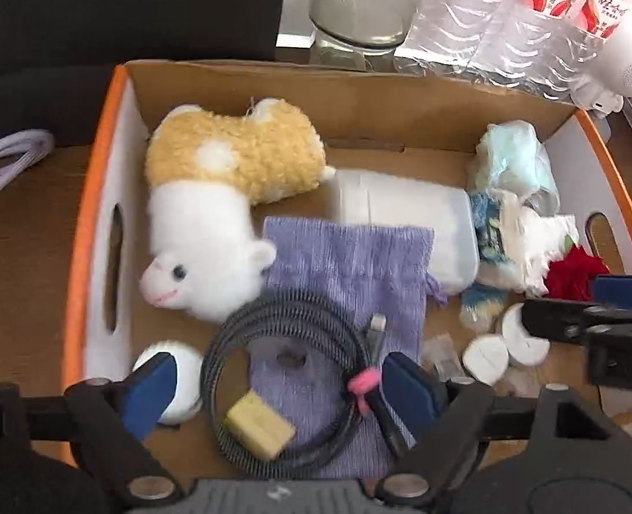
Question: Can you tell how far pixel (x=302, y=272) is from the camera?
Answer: 8.4 inches

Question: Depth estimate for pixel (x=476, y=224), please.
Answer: 9.9 inches

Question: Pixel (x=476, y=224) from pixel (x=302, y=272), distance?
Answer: 4.5 inches

